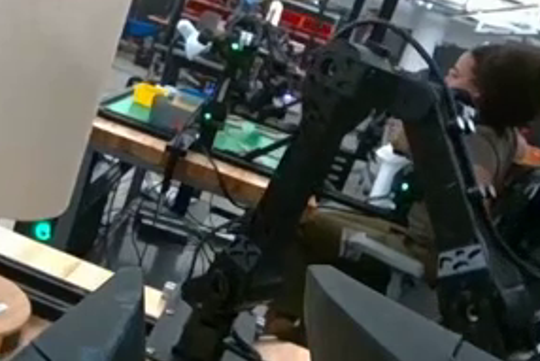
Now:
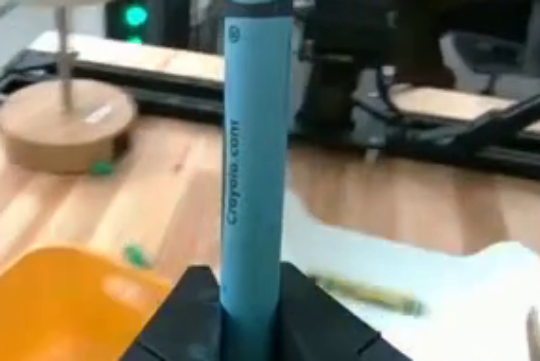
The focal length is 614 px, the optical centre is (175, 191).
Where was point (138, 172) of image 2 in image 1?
out of view
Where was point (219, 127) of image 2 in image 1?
hidden
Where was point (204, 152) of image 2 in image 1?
out of view
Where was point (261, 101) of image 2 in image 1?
moved
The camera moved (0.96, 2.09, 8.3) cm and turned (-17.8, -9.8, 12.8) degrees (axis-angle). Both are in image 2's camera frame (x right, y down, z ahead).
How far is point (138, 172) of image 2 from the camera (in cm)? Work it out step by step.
In image 1: out of view, so can't triangulate
Depth ≈ 61.0 cm
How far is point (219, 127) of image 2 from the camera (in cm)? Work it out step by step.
In image 1: hidden, so can't triangulate
Depth ≈ 68.7 cm
